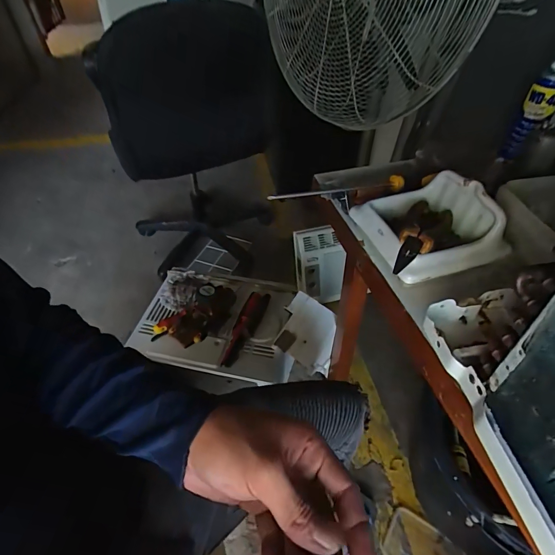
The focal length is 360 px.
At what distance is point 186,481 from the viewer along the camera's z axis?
26.2cm

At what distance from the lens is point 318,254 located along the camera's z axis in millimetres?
1263

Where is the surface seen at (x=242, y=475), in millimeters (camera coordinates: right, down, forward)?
(-23, 129, 233)

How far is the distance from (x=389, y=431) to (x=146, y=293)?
3.396 feet

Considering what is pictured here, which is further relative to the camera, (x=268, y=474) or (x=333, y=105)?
(x=333, y=105)

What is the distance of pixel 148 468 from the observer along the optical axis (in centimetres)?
43.9

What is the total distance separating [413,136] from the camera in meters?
1.450

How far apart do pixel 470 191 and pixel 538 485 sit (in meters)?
0.331

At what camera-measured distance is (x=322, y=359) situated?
0.932 meters

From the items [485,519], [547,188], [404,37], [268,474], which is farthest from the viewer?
[404,37]

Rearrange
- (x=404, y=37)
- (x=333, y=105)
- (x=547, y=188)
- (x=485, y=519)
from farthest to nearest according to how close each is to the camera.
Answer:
1. (x=333, y=105)
2. (x=404, y=37)
3. (x=485, y=519)
4. (x=547, y=188)

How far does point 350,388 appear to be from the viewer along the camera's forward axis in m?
0.625

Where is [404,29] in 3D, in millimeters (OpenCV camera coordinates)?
(254, -498, 717)

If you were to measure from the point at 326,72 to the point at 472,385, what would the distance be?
88.4cm

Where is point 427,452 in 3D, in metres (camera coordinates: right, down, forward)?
(0.388, 0.454, 0.926)

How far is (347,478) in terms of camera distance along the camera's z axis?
25.9 centimetres

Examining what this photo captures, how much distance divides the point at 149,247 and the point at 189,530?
53.42 inches

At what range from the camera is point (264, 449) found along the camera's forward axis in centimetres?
24.3

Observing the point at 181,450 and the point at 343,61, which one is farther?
the point at 343,61

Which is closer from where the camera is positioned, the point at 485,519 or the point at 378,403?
the point at 485,519

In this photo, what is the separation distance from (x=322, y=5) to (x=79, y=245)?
4.585 feet

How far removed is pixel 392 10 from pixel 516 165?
1.290ft

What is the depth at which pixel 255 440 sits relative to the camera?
0.246 m
